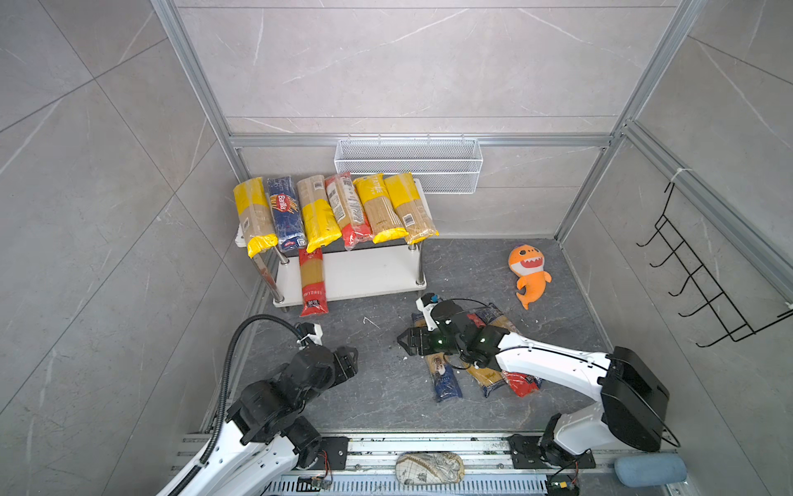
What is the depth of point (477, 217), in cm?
119.8
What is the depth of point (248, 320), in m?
0.54
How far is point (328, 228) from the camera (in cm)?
72.2
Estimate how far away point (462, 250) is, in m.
1.20
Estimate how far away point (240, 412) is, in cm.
47.2
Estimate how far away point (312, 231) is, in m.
0.72
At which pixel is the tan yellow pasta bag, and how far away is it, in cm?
(321, 226), 72.9 cm
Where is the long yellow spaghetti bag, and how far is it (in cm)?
(260, 235), 69.8 cm
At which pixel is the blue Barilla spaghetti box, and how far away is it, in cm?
(290, 229), 70.9 cm
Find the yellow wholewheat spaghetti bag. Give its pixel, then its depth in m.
(381, 211), 0.762 m
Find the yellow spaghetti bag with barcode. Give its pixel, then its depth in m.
(416, 221), 0.739 m
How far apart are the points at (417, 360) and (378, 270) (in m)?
0.34
